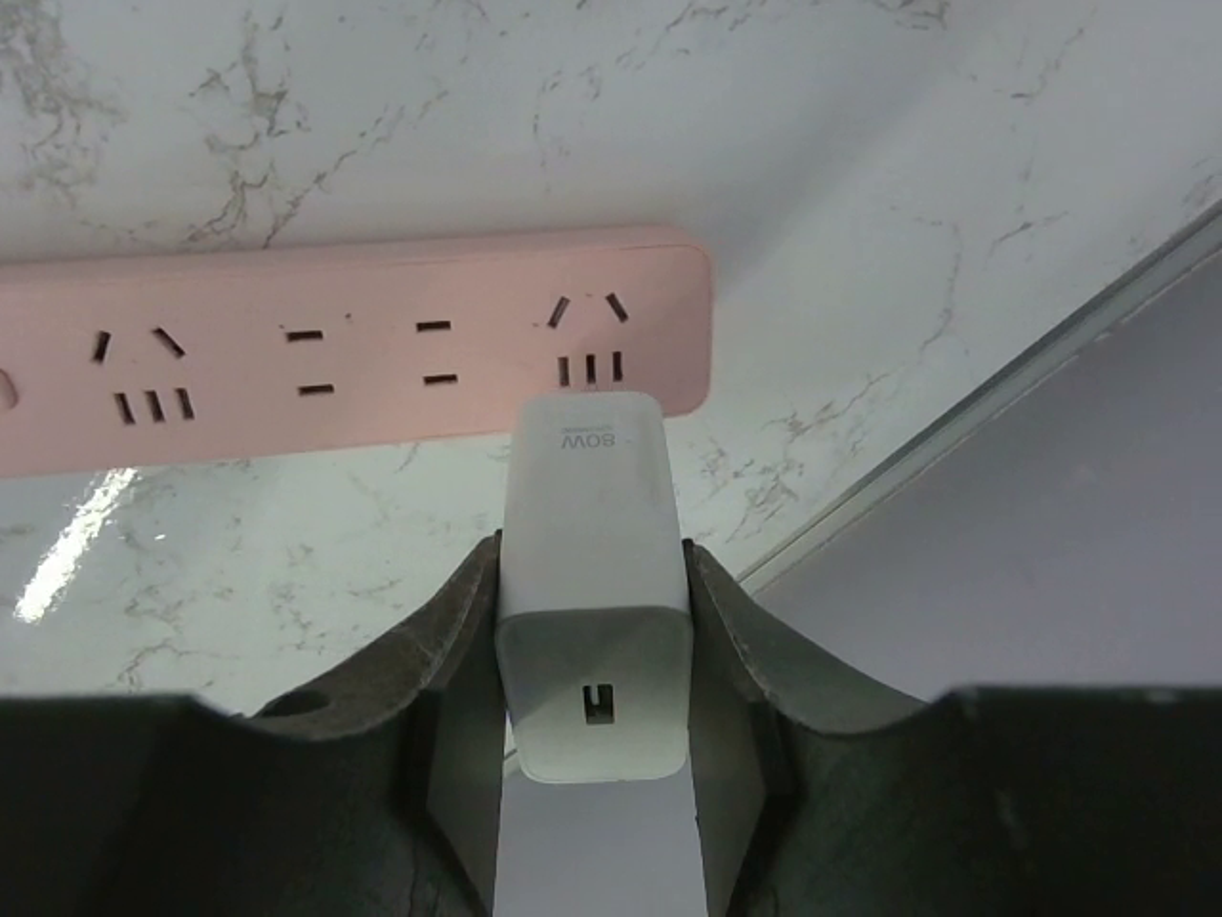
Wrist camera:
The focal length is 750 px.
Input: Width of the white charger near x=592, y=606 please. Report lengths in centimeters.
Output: 3.0 centimeters
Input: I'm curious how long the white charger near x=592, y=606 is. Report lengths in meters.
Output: 0.074 meters
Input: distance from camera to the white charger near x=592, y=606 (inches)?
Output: 4.5 inches
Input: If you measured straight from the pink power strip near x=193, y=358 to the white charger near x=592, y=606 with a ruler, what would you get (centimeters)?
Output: 11.0 centimeters
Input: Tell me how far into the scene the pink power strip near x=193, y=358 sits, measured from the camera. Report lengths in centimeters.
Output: 16.3 centimeters
